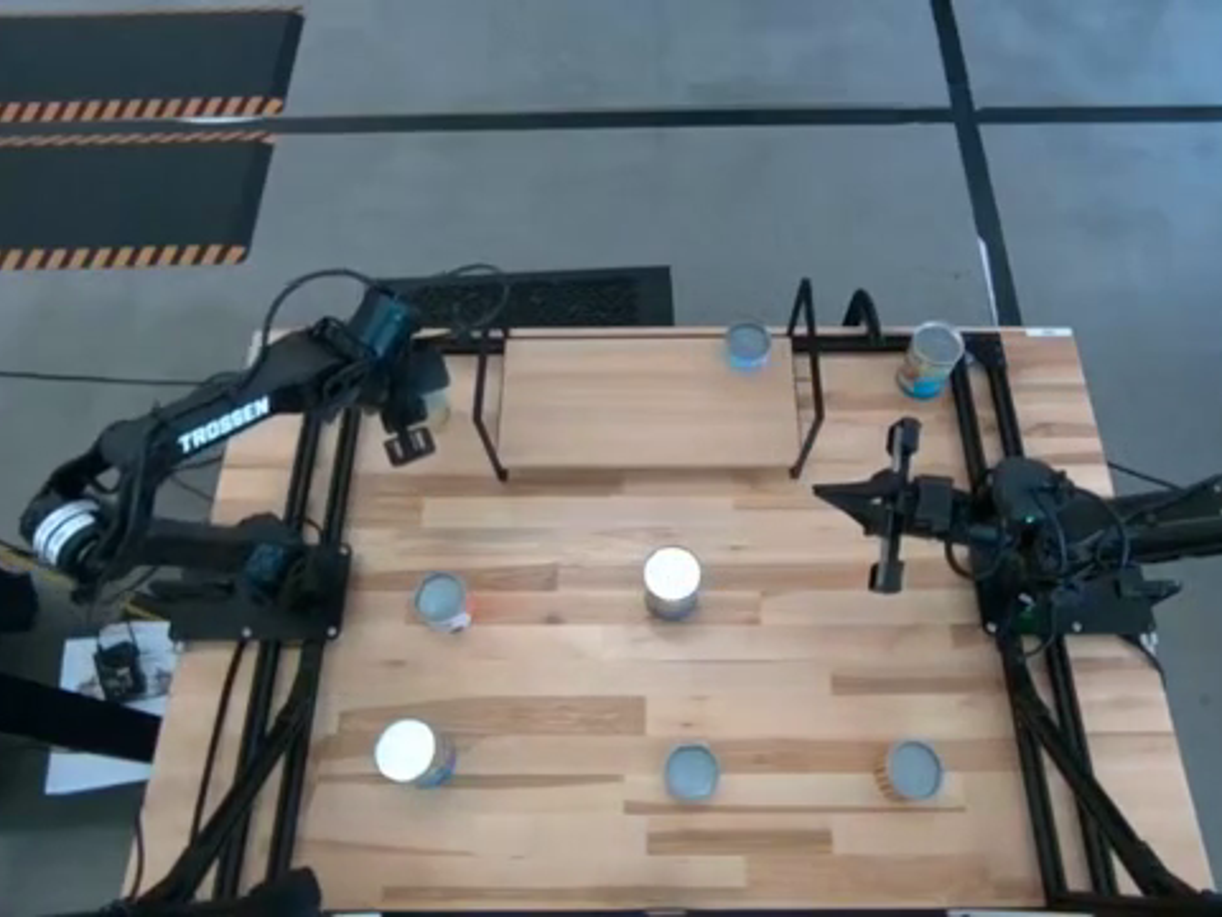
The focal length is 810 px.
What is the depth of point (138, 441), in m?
0.673
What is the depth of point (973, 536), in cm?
83.0
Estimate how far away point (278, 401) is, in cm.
78.2
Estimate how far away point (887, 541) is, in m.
0.842
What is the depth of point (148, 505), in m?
0.690
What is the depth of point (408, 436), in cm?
97.1
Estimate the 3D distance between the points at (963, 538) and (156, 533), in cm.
77.8
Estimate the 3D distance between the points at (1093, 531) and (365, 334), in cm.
77.4
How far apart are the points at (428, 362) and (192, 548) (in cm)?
31.8
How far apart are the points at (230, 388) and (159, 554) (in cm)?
16.9
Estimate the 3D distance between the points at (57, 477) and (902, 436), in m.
0.776
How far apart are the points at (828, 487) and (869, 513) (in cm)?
4.8
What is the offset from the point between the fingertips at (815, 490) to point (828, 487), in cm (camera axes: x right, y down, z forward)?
1.2, -0.3, -0.7
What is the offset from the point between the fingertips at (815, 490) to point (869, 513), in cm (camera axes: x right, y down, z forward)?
5.1, 2.3, -2.0
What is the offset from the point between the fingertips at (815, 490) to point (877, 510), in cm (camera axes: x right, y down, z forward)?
5.7, 2.0, -2.5
